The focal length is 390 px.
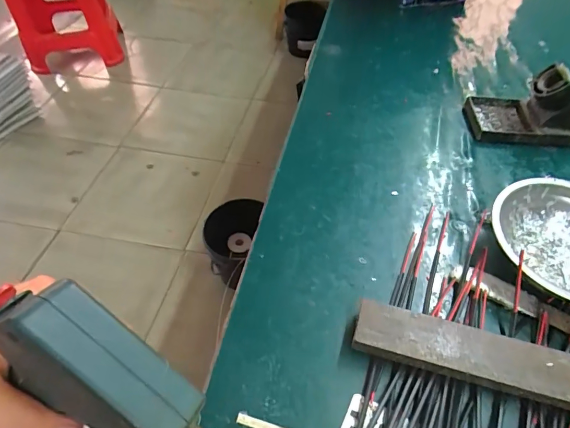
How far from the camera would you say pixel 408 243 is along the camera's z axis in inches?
13.52

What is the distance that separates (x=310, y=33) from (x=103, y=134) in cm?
90.3

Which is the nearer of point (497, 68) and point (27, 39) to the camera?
point (497, 68)

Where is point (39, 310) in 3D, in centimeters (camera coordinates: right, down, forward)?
(-9.3, 3.7, 15.7)

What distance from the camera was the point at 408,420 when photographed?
0.25 m

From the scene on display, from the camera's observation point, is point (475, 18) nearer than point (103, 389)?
No

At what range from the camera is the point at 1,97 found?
4.437 feet

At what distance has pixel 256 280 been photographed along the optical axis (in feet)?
1.06

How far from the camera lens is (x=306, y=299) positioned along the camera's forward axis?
31.1 cm

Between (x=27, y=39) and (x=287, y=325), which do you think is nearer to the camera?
(x=287, y=325)

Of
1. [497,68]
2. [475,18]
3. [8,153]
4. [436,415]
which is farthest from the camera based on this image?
[8,153]

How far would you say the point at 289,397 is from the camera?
0.27m

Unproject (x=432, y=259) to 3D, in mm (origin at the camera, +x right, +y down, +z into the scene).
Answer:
(129, 40, 334)

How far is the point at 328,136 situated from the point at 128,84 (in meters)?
1.46

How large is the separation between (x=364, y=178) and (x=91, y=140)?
4.331 ft

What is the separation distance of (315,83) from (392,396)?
1.306 feet

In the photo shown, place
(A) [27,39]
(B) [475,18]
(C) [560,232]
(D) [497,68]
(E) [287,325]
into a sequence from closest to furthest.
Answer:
(E) [287,325] → (C) [560,232] → (D) [497,68] → (B) [475,18] → (A) [27,39]

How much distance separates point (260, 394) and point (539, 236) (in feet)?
0.93

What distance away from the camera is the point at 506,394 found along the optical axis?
257 mm

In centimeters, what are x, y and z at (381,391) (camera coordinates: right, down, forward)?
(6.7, 12.2, 26.3)

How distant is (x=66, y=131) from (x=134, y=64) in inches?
18.53

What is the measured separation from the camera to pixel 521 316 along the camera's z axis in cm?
29.5

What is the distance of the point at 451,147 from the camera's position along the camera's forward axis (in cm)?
42.4
